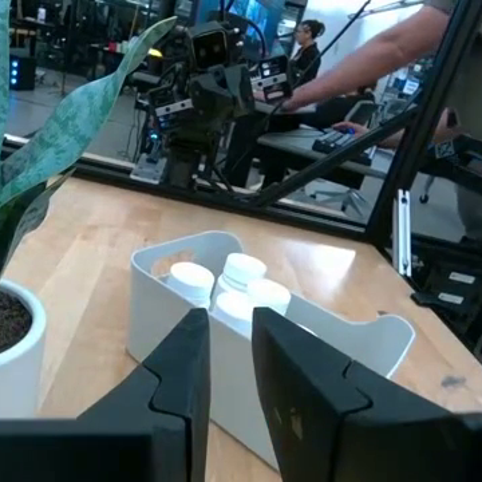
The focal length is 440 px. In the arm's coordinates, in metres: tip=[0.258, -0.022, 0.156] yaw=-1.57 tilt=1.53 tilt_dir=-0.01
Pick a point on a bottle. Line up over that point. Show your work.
Bottle: pixel (190, 279)
Spot straight below the gripper: below the image
Error right in the image: about 0.015 m
Error up in the image: about 0.215 m
Image right, in the arm's axes = (cos(yaw), sin(yaw)) = (cos(-1.57), sin(-1.57)) = (0.001, -1.000)
Image up, in the arm's axes = (-sin(yaw), cos(yaw)) = (1.000, 0.001)
Move = error right * image right + error up * image up = 0.015 * (0.001, -1.000) + 0.215 * (1.000, 0.001) = (0.215, -0.015) m
New position = tip + move = (0.258, -0.022) + (0.215, -0.015) = (0.473, -0.037) m
Distance to move = sqrt(0.215^2 + (-0.015)^2) = 0.216 m
Lined up before moving (within 0.02 m)? 0.216 >= 0.02, so no
